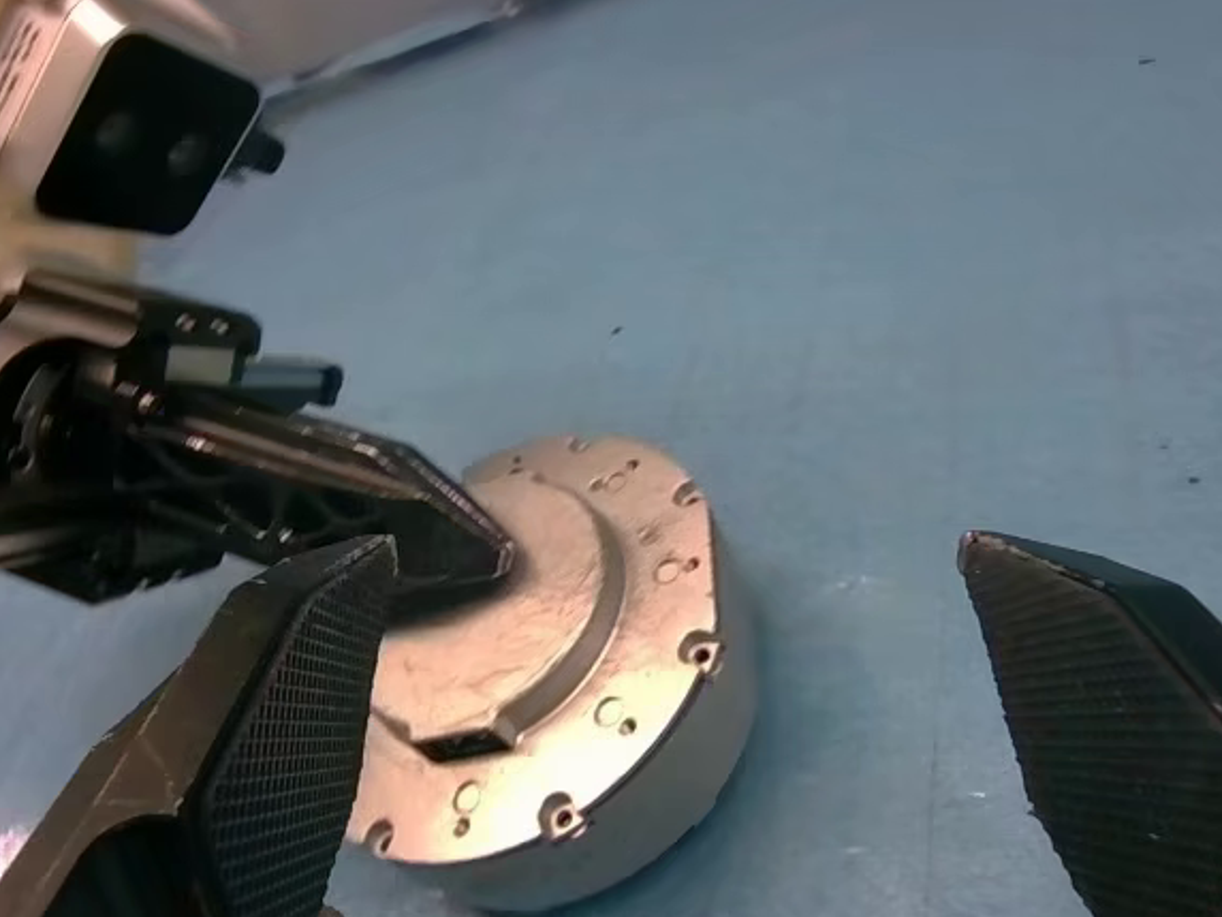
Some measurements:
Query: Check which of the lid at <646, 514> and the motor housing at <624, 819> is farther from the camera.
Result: The lid is further away.
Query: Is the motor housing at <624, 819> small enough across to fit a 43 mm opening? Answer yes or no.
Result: no
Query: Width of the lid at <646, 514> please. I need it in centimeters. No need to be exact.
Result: Something like 6 cm.
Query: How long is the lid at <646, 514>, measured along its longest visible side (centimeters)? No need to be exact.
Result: close to 9 cm
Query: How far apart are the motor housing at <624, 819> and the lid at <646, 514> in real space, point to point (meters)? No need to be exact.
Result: Roughly 0.06 m.
